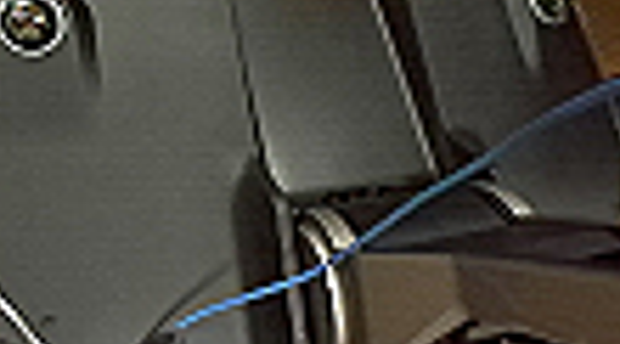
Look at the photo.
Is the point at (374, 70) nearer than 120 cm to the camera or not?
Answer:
yes
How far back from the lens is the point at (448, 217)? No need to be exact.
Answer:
roughly 38 cm
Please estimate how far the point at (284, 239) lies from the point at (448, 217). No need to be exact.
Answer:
roughly 12 cm
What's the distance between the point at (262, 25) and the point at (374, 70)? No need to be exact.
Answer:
roughly 13 cm
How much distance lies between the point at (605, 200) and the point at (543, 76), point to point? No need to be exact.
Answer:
roughly 15 cm
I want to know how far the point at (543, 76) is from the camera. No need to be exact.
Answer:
roughly 58 cm
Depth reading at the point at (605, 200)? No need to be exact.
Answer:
roughly 58 cm
